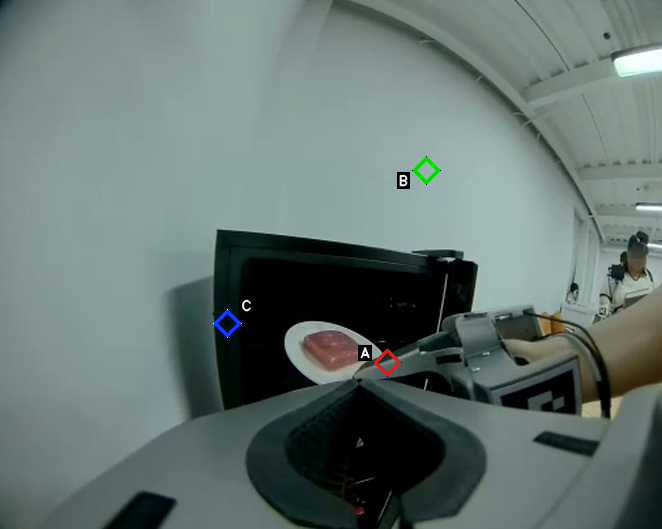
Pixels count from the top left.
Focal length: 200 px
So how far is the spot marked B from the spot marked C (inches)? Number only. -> 44.8
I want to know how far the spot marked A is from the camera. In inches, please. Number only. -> 6.8
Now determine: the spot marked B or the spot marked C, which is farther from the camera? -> spot marked B
